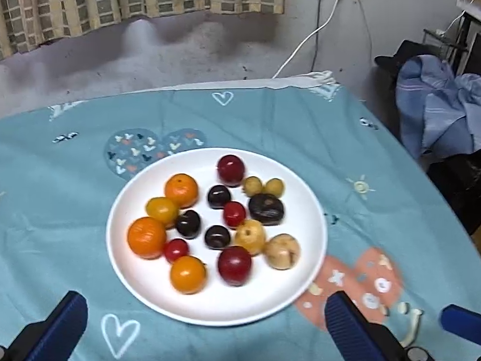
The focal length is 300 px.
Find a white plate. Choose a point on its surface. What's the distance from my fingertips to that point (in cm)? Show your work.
Where the fingertips would meet: at (204, 285), depth ≈ 13.1 cm
White plate: at (270, 290), depth ≈ 30.4 cm
Forward = object depth - fingertip depth = 30.4 - 13.1 = 17.3 cm
Right of the fingertips ≈ 7.1 cm
Down from the fingertips ≈ 5.3 cm
Distance = √(forward² + right² + down²) = √(17.3² + 7.1² + 5.3²) = 19.4 cm
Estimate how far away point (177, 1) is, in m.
0.754
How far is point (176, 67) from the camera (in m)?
1.027
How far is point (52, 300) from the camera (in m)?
0.302
